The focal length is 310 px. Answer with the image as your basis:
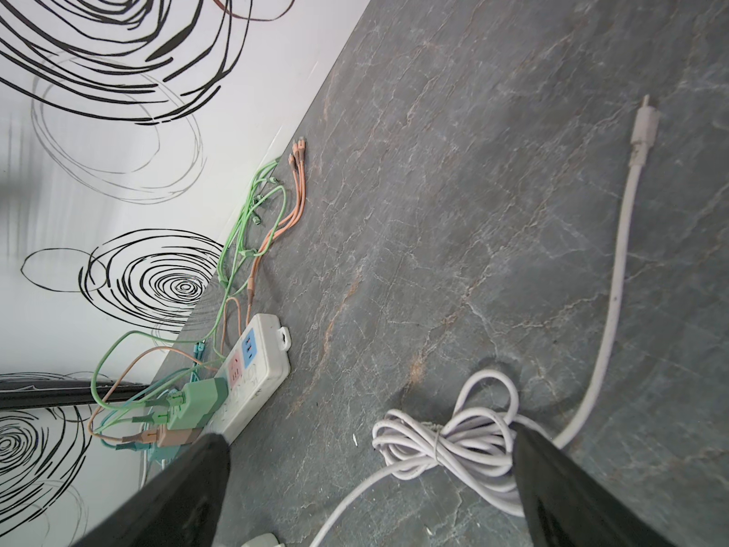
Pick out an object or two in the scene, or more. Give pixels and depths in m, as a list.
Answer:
- green plug (199,402): 0.365 m
- pink plug (174,436): 0.410 m

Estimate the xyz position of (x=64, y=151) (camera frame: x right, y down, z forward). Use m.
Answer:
(-0.413, -0.157, 0.428)

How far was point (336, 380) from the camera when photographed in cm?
28.9

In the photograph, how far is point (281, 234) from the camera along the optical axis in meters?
0.416

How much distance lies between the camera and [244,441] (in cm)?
39.9

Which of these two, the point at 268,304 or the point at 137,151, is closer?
the point at 268,304

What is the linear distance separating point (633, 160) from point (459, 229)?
0.099 metres

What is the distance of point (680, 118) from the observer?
0.466 ft

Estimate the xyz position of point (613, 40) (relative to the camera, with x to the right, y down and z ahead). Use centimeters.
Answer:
(14.0, -12.2, 16.8)

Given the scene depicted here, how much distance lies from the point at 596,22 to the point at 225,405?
0.475 meters

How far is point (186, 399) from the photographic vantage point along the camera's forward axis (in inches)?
14.18

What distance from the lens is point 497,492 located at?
0.531 ft

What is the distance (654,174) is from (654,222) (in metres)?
0.023

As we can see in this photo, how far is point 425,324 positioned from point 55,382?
1.023 meters

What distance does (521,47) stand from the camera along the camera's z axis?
208 mm

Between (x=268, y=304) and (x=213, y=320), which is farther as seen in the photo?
(x=213, y=320)

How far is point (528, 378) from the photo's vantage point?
0.565 ft

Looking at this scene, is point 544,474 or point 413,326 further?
point 413,326
